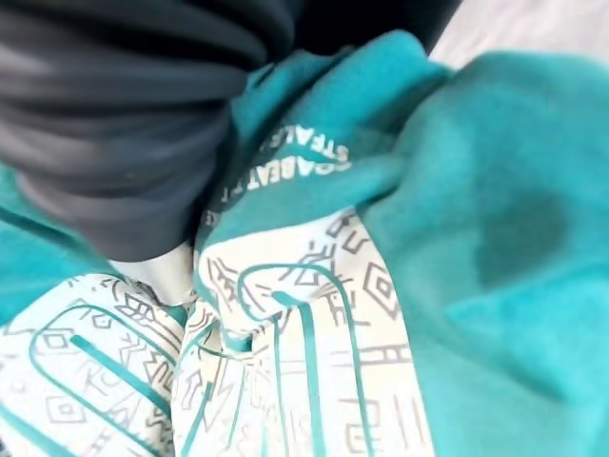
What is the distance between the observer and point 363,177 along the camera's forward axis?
0.234 ft

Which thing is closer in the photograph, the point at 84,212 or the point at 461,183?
the point at 461,183

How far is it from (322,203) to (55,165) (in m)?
0.069

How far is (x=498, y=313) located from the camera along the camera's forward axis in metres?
0.041

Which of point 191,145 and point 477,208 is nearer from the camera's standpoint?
point 477,208

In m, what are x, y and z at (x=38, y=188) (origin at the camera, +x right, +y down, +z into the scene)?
(-0.072, -0.015, 0.087)

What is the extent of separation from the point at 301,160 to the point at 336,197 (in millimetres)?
12

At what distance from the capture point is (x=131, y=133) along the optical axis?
74 mm

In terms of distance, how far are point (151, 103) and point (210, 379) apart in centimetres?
7.0

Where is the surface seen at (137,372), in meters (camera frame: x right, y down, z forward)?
(-0.044, 0.038, 0.088)

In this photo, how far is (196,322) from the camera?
8.7 centimetres

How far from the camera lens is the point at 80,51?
57 millimetres

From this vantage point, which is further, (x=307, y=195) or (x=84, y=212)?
(x=84, y=212)

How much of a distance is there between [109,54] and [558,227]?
8.2 centimetres

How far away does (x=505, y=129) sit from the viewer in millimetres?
46

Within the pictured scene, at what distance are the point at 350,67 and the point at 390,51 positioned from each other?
0.043ft

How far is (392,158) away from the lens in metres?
0.070

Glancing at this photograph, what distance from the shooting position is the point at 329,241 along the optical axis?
6.3 cm

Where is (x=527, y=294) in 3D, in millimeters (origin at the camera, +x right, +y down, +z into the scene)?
(32, 7, 40)

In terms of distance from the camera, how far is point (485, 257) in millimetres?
51

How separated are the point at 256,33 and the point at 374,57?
46 mm
